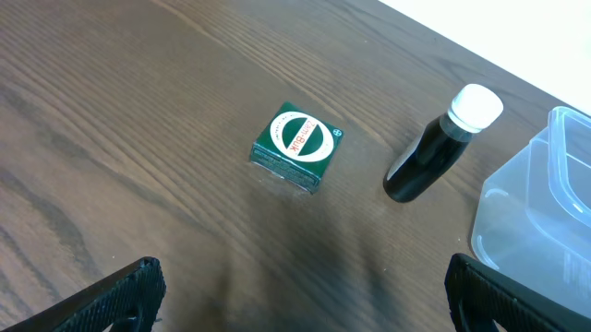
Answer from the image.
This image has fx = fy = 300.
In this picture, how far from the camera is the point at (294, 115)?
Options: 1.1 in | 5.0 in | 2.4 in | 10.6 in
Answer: 10.6 in
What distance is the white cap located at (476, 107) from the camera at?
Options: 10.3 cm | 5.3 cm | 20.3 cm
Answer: 20.3 cm
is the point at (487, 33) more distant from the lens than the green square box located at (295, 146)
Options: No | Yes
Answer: Yes
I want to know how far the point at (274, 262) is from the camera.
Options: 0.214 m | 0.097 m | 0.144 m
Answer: 0.214 m
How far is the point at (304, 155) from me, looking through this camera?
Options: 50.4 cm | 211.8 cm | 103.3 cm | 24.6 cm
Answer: 24.6 cm
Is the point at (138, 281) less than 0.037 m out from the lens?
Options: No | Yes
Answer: No
